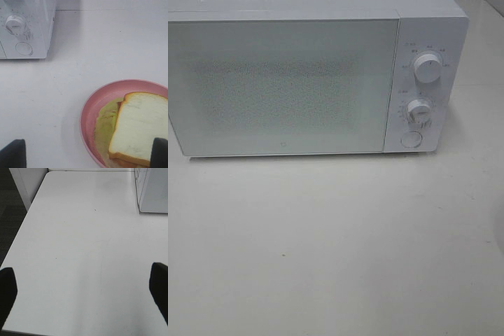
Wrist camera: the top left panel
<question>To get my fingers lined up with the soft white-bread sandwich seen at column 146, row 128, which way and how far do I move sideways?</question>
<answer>right 9.7 cm</answer>
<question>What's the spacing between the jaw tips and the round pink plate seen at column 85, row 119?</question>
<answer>28.2 cm</answer>
